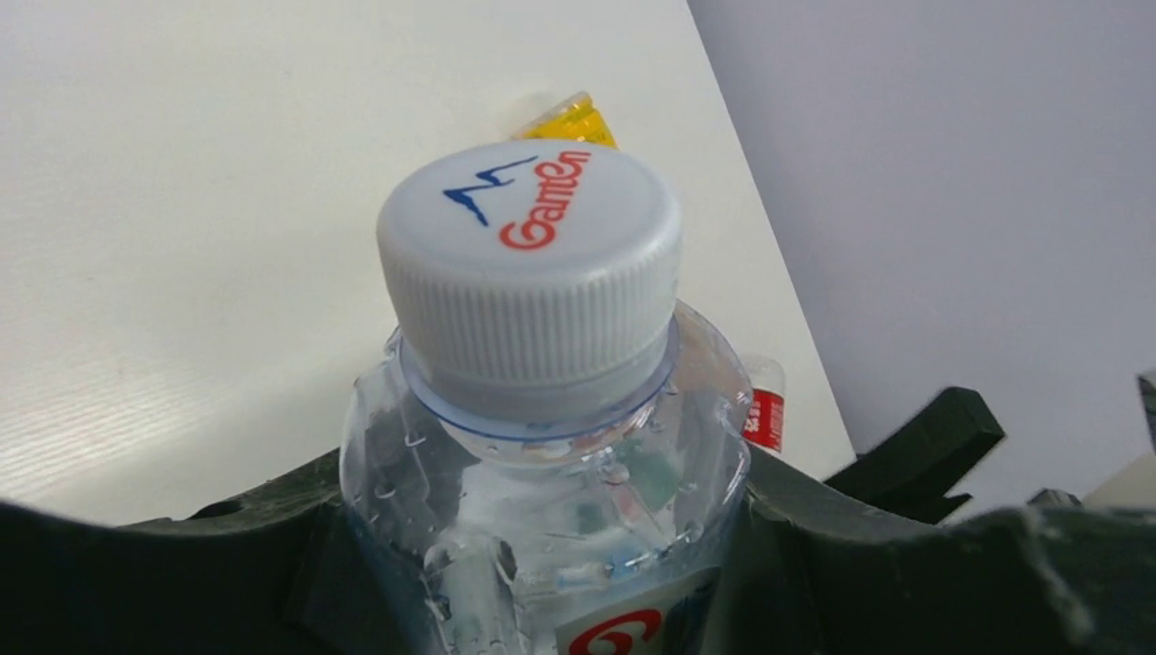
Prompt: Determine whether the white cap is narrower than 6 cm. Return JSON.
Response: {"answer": true}

